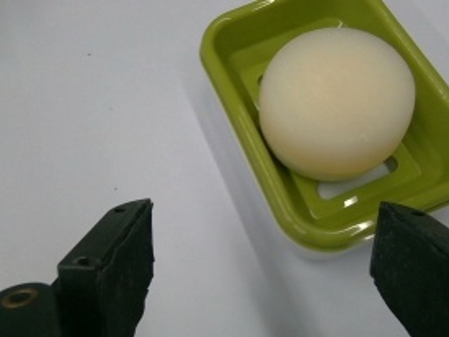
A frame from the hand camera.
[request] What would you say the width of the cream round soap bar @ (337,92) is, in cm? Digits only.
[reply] 6.3
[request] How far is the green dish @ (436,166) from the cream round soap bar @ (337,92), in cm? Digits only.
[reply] 6.2
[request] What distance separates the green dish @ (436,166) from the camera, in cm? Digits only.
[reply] 16.1
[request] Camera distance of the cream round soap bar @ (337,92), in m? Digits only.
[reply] 0.142
